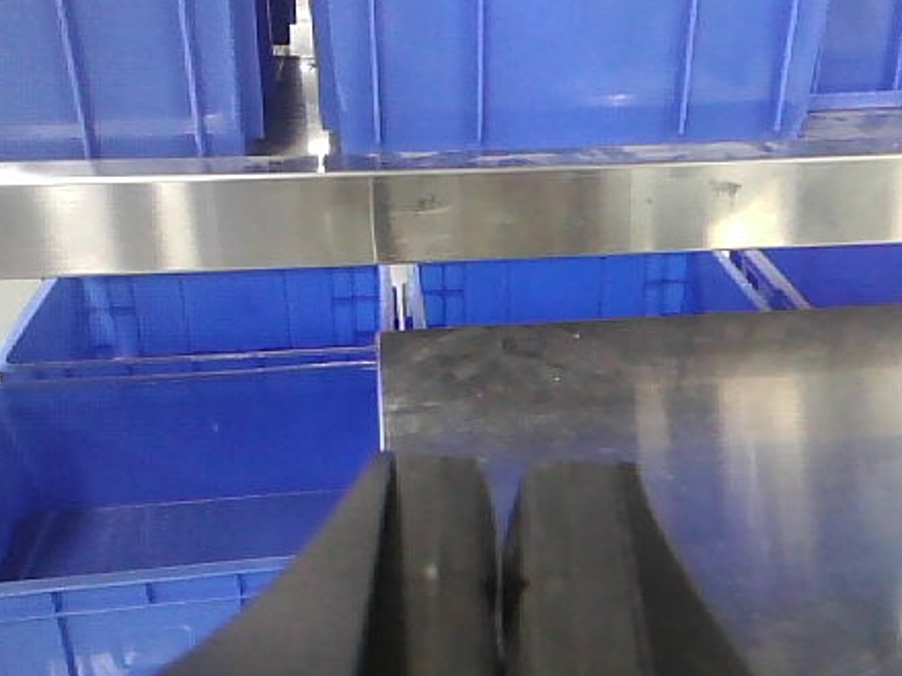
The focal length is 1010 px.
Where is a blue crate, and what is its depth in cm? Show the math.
Pixel: (500, 9)
Edges: (313, 4), (824, 4)
Size in the image = 824 - 313 = 511 px
Physical size ~ 31.9 cm
Distance from the camera = focal length * physical size / size in the image = 1010 * 31.9 / 511 = 63.1 cm
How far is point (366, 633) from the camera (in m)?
0.080
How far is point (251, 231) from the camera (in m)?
0.592
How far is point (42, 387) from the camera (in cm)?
107.2
